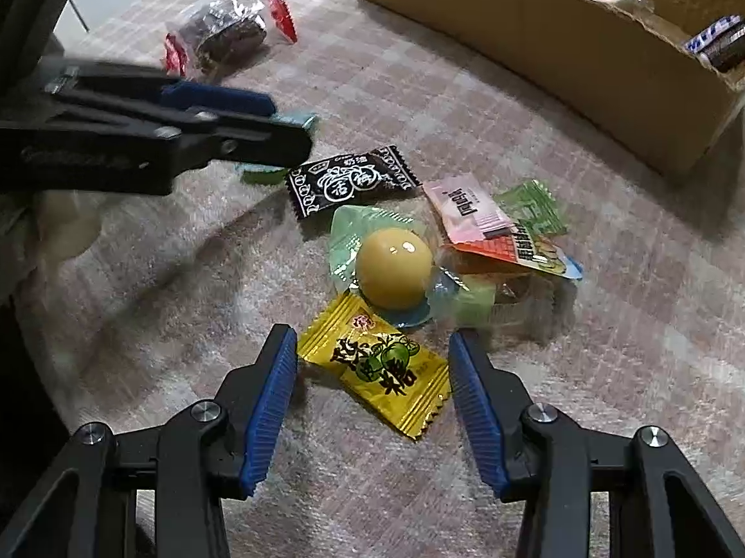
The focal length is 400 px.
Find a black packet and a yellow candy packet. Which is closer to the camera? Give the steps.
Black packet: pixel (351, 180), depth ~ 15.4 cm
Yellow candy packet: pixel (376, 373), depth ~ 11.6 cm
Compare the depths: 11.6 < 15.4
Answer: yellow candy packet
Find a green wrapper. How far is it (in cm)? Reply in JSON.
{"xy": [345, 239], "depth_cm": 15.0}
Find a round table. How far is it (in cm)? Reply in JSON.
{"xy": [688, 312], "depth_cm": 11.4}
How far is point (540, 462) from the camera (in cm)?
6.2
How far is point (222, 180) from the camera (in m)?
0.178
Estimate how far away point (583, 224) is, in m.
0.142
